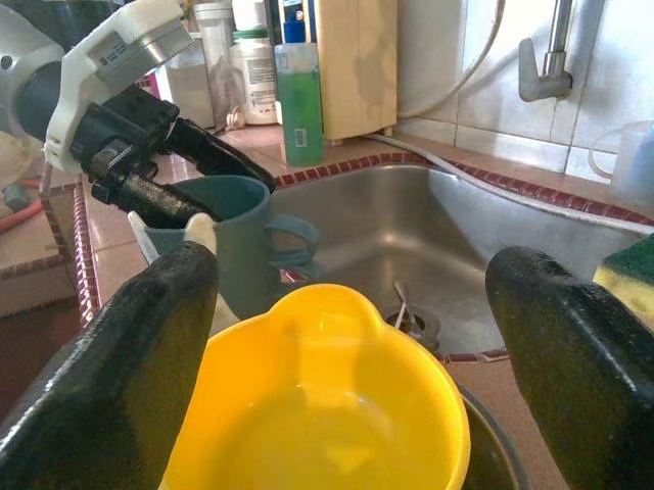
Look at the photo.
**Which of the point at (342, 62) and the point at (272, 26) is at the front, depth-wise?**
That's the point at (342, 62).

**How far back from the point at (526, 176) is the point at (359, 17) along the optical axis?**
About 8.9 cm further away.

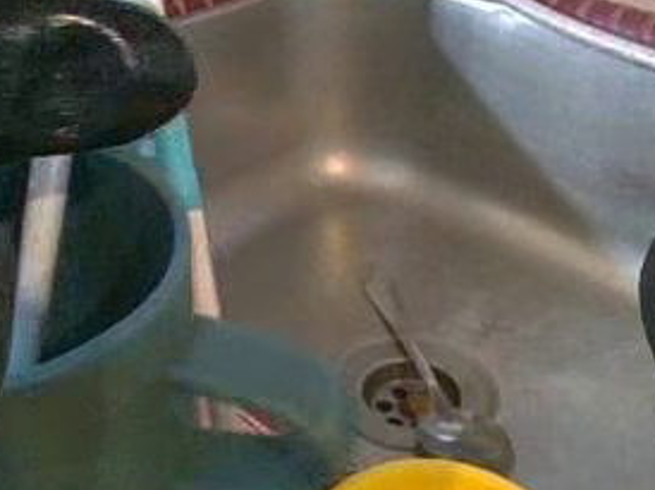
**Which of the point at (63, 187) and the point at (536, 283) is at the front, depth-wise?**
That's the point at (63, 187).

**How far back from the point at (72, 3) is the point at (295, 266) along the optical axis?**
About 45.3 cm further away.

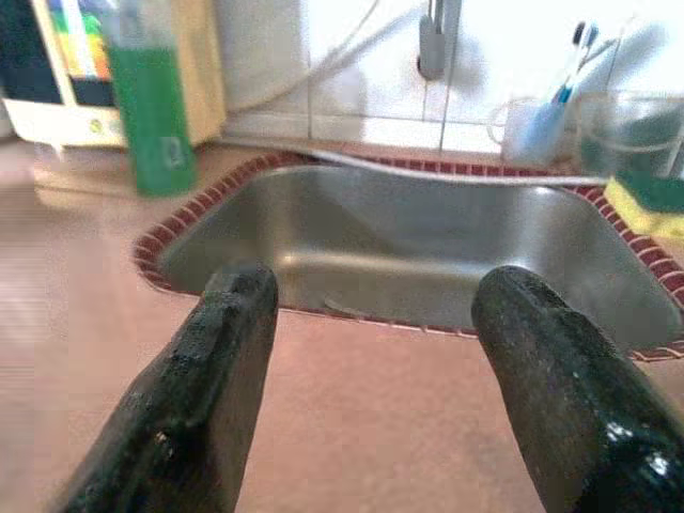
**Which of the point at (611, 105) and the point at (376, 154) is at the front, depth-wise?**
That's the point at (611, 105).

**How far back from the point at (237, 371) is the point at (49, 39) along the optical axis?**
About 37.1 cm further away.

